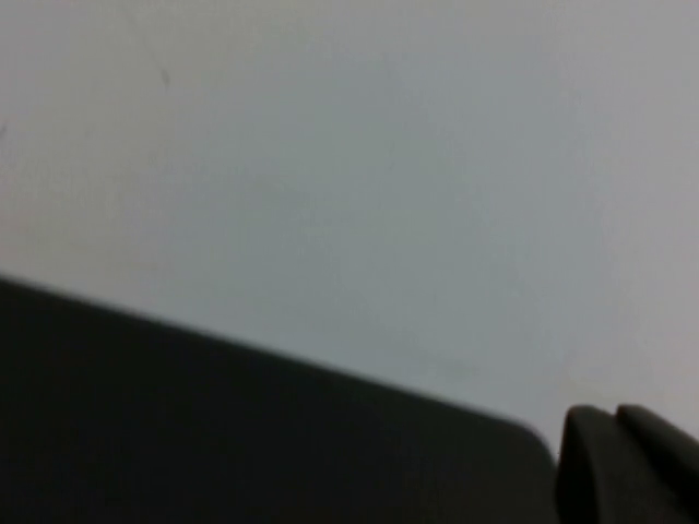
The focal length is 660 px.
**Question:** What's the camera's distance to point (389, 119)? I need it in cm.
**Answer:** Looking through the camera, point (389, 119) is about 42.1 centimeters away.

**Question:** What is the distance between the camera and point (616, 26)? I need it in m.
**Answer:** From where the picture was taken, point (616, 26) is about 0.425 meters away.

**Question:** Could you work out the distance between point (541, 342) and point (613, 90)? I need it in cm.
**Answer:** As the crow flies, point (541, 342) to point (613, 90) is 18.2 centimeters.

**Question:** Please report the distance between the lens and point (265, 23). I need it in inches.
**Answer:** The range from the camera to point (265, 23) is 15.5 inches.

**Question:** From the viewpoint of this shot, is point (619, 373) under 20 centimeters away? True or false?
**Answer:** false

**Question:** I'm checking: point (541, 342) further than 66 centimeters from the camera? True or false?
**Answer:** false

